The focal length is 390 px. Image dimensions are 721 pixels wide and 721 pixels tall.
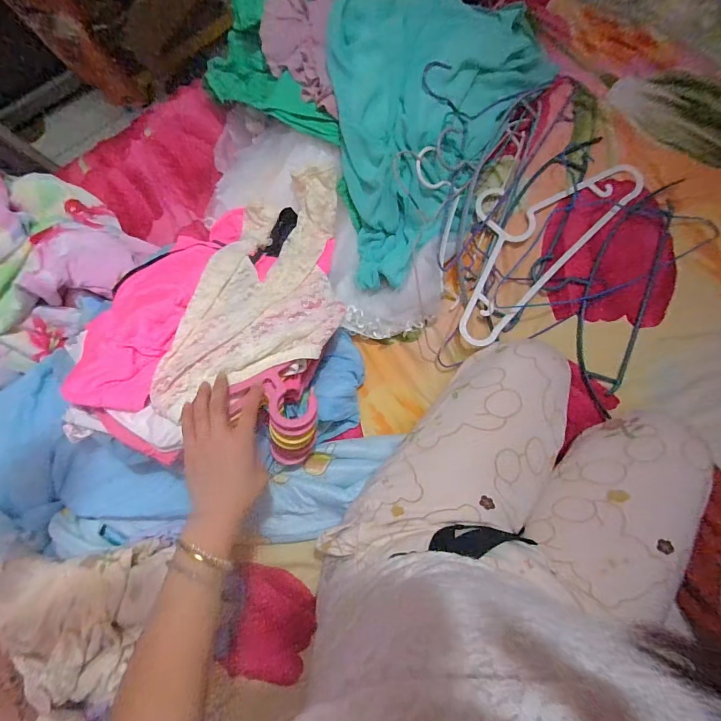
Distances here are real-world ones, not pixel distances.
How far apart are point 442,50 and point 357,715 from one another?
28.72 inches

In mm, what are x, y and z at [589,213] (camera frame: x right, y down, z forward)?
(357, -231, 616)

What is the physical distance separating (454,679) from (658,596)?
0.376 meters

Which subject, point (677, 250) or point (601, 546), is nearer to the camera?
point (601, 546)

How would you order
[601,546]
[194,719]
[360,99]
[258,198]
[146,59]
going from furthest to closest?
1. [146,59]
2. [258,198]
3. [360,99]
4. [601,546]
5. [194,719]

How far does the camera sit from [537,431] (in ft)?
1.609

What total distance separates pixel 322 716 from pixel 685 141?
2.729 feet

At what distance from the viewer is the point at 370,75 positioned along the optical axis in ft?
1.849

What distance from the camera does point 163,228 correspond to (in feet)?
2.330

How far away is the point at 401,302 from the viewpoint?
0.595m

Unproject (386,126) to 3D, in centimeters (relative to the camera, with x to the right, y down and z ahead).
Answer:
(3.6, -33.5, 55.6)

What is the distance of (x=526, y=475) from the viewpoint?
1.613 feet

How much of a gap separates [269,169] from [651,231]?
60.5 cm

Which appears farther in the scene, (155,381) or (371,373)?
(371,373)

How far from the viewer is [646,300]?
58.9 cm

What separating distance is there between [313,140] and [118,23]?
1.311 meters

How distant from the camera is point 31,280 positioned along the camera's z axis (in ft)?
1.895

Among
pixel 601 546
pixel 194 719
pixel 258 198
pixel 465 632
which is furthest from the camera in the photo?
pixel 258 198

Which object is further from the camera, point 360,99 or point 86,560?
point 360,99

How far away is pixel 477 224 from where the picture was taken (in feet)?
2.014

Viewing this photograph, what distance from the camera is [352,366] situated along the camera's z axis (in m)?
0.611

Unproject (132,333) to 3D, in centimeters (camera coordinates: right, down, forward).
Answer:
(-29.8, -3.6, 49.7)

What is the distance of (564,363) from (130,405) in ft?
1.858
